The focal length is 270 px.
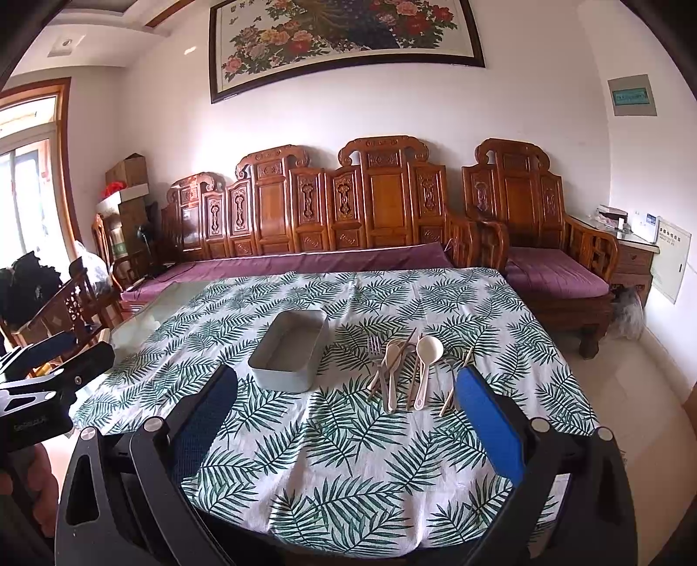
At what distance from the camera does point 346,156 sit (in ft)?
4.658

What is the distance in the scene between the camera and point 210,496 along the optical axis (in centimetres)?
26.8

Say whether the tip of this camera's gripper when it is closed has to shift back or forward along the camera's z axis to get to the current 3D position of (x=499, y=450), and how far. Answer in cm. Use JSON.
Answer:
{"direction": "back", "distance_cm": 6.0}

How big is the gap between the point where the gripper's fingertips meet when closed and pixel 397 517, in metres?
0.274

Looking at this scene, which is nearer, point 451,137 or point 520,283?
point 520,283

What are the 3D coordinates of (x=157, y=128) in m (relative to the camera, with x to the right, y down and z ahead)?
(-1.568, -1.376, 1.491)

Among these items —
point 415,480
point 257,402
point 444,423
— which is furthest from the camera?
point 257,402

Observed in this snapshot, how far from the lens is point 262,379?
0.462 meters

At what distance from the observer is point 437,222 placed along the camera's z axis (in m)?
1.424

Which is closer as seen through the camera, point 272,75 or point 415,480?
point 415,480

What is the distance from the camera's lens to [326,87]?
1.272m

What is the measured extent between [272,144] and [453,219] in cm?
119.6

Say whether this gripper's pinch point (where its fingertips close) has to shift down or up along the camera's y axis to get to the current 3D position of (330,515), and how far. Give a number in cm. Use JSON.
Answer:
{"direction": "down", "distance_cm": 24.5}

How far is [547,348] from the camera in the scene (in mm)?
463

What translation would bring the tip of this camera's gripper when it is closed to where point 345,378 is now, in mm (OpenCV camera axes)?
(-4, 122, 359)

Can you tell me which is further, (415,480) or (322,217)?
(322,217)

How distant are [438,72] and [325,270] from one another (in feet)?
4.493

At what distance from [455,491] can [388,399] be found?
196 millimetres

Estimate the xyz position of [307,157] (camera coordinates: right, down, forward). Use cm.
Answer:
(-23.6, -82.7, 146.7)

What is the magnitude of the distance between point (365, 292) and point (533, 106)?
1644 millimetres

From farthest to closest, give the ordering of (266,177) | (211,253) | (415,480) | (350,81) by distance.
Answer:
(211,253) > (266,177) > (350,81) > (415,480)

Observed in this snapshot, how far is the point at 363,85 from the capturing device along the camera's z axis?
1238mm

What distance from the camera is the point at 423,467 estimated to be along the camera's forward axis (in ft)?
0.999

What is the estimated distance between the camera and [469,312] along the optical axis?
0.634m

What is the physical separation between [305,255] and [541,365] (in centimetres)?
131.2

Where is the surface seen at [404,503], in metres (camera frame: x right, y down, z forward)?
(0.074, 0.268, 0.260)

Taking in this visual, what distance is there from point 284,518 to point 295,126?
1786 mm
